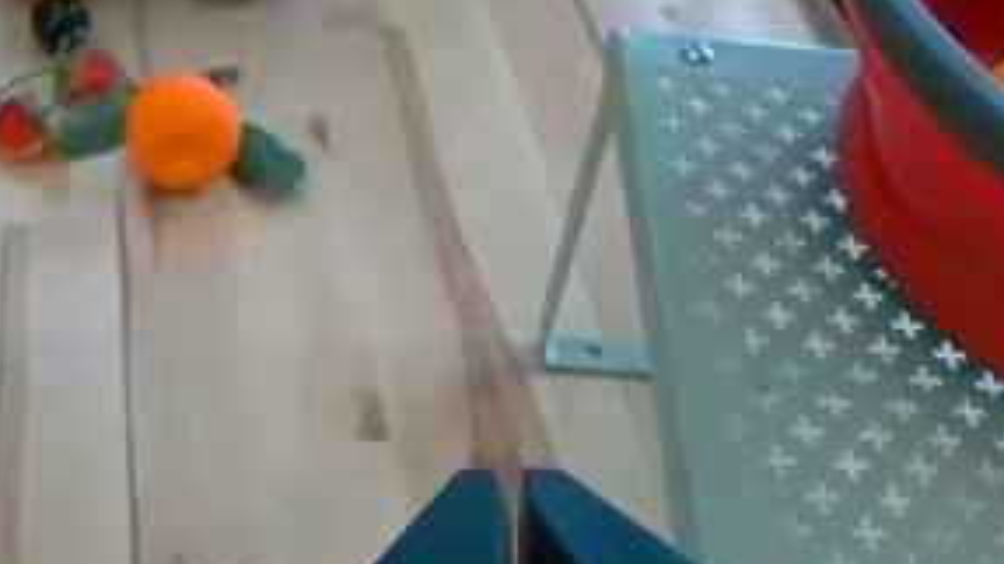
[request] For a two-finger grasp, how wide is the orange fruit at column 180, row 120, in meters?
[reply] Looks like 0.042 meters.
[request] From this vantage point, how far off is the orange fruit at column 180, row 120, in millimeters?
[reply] Close to 425 millimeters.
